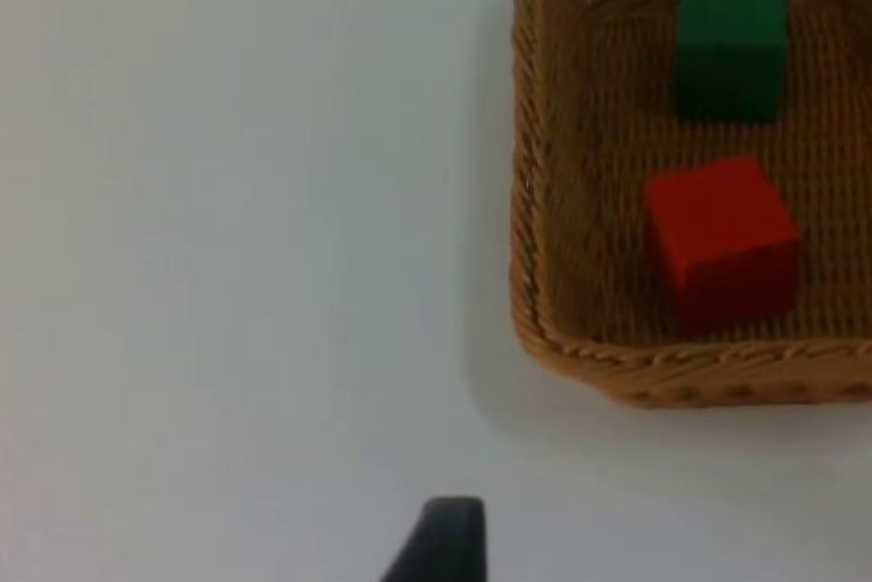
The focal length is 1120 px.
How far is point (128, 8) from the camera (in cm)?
67.0
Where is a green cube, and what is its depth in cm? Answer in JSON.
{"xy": [730, 28], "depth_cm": 51.4}
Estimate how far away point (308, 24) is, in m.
0.644
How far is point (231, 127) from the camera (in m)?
0.596
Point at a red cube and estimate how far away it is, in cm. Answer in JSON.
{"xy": [721, 229], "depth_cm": 44.2}
